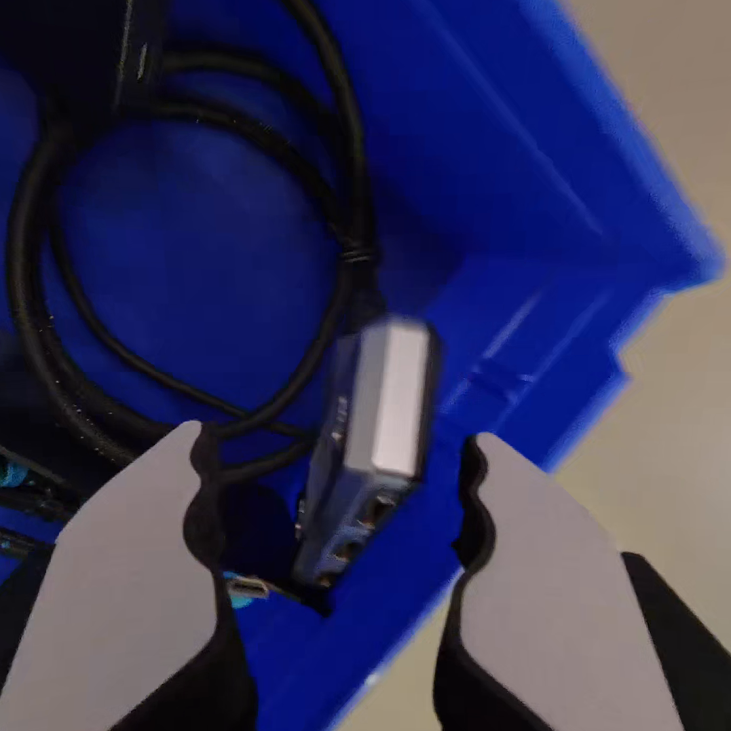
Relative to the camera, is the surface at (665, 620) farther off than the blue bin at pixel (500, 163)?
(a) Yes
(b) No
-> b
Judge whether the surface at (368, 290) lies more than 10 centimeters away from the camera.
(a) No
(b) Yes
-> b
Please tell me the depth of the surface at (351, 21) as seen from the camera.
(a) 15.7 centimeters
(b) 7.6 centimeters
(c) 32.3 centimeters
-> a
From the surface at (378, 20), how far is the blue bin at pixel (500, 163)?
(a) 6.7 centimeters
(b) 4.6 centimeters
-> b
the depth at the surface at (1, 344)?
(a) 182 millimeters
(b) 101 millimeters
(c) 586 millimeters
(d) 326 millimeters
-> a
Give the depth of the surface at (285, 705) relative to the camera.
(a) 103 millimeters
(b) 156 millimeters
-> b
